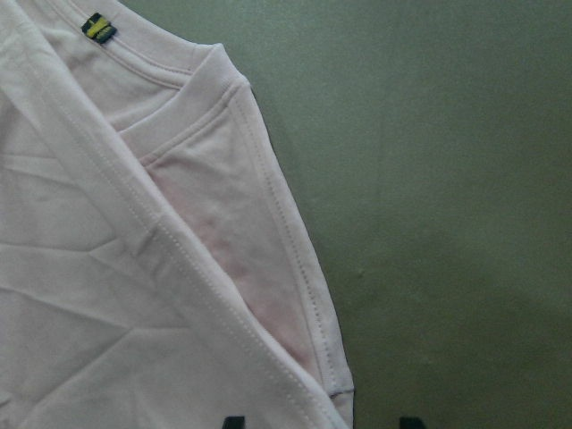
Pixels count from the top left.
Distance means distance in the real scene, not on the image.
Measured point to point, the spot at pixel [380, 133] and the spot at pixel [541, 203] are 7 centimeters apart.
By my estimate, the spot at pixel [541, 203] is 16 centimeters from the camera.
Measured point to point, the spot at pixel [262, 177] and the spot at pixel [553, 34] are 13 centimeters apart.
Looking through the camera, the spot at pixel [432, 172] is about 16 centimeters away.
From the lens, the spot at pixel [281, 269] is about 17 centimeters away.
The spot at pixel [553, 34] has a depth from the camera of 16 centimeters.
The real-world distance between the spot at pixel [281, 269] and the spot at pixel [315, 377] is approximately 4 centimeters.
